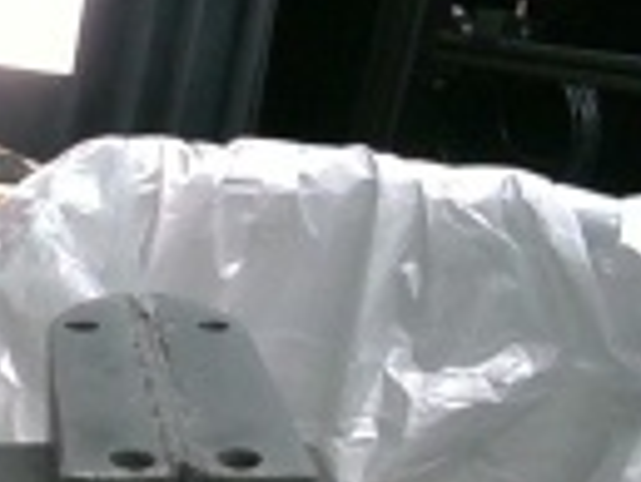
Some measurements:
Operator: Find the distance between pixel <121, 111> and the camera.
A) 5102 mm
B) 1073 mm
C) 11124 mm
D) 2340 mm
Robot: D
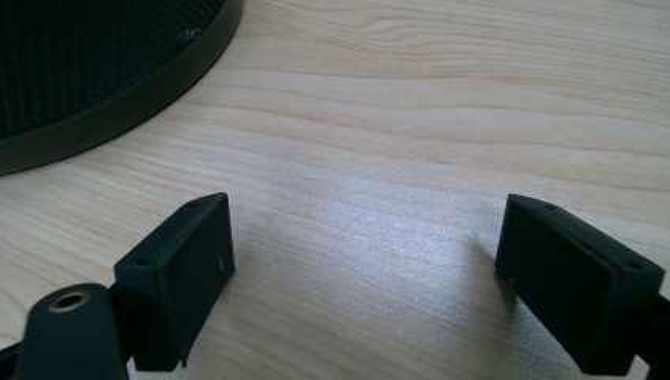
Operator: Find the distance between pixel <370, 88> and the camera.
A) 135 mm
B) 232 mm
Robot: A
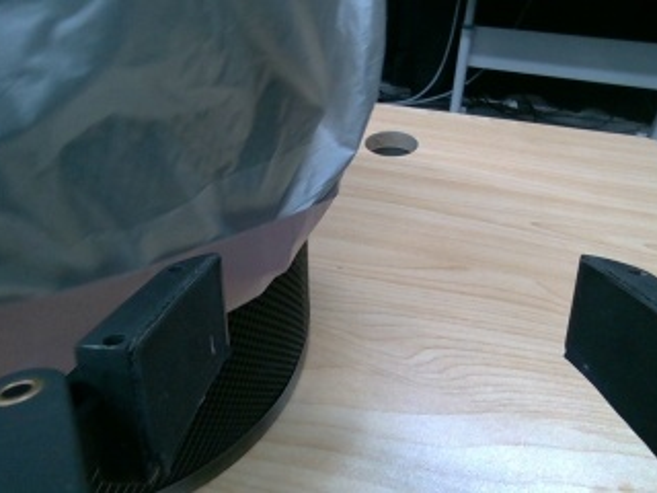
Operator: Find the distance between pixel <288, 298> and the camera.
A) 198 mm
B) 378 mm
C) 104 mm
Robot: A
